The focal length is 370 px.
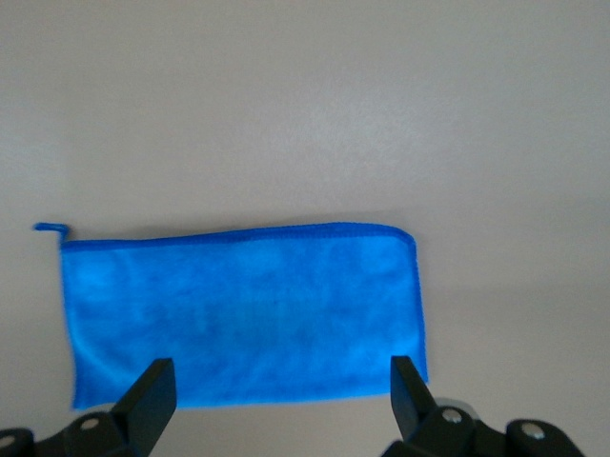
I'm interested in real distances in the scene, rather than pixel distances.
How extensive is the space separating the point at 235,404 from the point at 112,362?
0.112 m

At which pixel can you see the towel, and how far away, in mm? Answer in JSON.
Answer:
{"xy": [244, 314], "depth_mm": 312}

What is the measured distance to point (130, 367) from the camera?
0.317 meters

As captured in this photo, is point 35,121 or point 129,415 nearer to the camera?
point 129,415

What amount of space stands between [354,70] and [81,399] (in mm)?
365

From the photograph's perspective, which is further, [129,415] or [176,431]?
[176,431]

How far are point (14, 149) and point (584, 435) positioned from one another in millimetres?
560

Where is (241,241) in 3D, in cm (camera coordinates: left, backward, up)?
(5.4, -30.6, -0.9)

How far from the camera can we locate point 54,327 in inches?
12.60

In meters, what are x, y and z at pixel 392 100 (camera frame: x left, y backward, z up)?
(-0.070, -0.302, 0.107)

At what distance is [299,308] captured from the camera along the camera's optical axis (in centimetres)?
31.1

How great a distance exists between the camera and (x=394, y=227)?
1.020 ft

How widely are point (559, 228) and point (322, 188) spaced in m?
0.208

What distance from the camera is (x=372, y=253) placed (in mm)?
307

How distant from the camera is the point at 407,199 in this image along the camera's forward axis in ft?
1.026

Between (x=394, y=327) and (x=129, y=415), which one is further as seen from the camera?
(x=394, y=327)

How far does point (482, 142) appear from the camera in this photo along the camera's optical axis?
306mm

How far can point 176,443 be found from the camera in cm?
32.9
